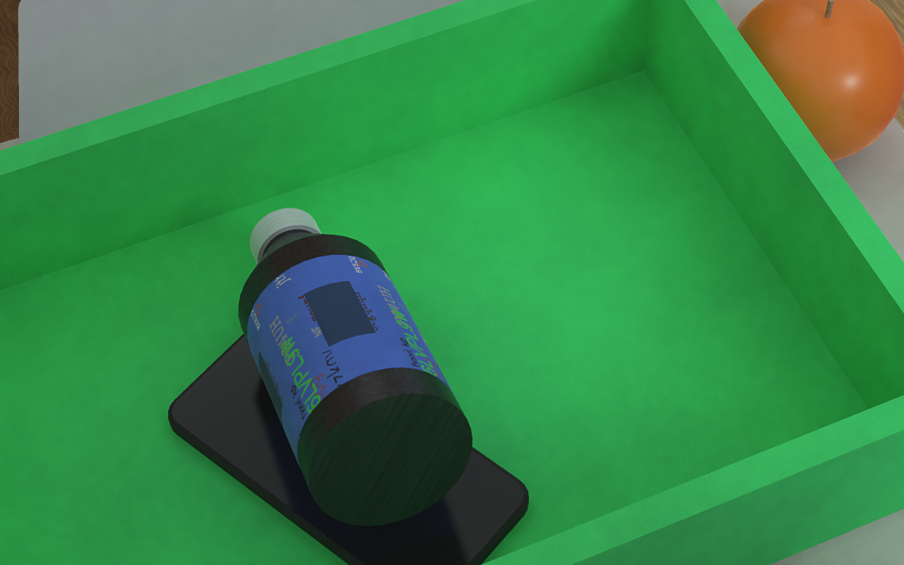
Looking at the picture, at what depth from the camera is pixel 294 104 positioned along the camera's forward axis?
2.471 ft

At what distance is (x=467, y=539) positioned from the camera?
0.689m

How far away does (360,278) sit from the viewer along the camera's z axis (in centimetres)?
68.1

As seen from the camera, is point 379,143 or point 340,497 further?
point 379,143

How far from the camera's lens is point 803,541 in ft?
2.259

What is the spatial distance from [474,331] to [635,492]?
0.329 feet

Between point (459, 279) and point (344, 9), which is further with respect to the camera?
point (344, 9)

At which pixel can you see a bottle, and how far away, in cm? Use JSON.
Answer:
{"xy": [349, 374], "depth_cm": 63.4}

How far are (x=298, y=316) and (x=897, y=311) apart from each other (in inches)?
8.97

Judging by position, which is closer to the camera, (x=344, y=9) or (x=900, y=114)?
(x=344, y=9)

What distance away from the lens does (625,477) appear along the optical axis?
28.07 inches

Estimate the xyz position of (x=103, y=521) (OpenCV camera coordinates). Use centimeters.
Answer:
(-13.9, 9.5, 70.4)

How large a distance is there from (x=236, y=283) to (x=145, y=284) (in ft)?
0.130

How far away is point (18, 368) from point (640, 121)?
300 millimetres

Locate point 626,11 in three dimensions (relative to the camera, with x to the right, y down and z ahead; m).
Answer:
(0.079, -0.122, 0.797)

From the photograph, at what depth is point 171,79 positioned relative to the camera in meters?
0.840

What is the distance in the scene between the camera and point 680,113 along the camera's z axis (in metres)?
0.812

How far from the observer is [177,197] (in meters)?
0.769
